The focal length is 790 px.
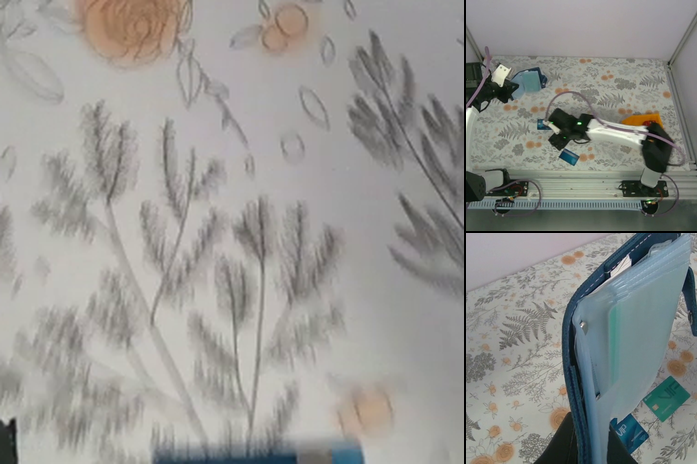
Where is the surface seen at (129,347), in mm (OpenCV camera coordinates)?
(-26, 29, 206)

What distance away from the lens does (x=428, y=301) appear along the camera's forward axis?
195 millimetres

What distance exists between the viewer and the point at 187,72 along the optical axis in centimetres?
20.2

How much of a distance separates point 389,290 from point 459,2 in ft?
0.243

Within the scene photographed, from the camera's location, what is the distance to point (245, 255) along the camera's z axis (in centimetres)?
20.1

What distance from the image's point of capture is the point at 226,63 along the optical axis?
0.658 ft

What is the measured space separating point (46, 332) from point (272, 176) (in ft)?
0.234

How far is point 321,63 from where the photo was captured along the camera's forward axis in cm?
19.7

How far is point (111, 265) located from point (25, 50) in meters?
0.061

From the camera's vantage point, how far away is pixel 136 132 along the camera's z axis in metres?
0.204

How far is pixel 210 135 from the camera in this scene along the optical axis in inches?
7.93

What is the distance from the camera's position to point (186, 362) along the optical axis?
8.02 inches

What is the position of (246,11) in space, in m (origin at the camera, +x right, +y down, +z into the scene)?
(0.004, -0.057, 0.199)

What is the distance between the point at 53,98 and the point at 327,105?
7.2 cm

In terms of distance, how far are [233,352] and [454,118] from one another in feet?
0.265

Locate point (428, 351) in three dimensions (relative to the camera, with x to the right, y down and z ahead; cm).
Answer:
(4.9, 2.9, 19.5)

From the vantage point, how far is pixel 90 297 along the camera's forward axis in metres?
0.207

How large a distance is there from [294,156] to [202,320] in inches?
1.87
